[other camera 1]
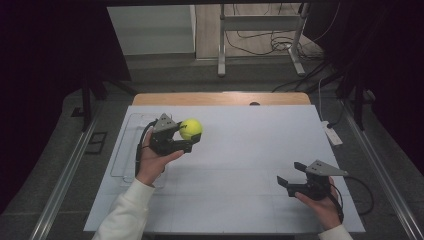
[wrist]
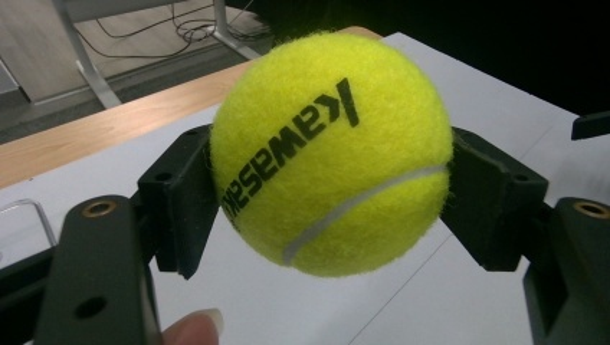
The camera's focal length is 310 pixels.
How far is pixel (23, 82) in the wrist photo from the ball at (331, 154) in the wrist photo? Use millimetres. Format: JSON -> {"estimate_mm": 2079}
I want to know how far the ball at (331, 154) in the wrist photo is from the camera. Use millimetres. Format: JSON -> {"estimate_mm": 74}
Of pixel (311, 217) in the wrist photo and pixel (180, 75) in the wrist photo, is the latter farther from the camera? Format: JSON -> {"estimate": true}
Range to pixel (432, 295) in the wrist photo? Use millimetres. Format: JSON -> {"estimate_mm": 250}
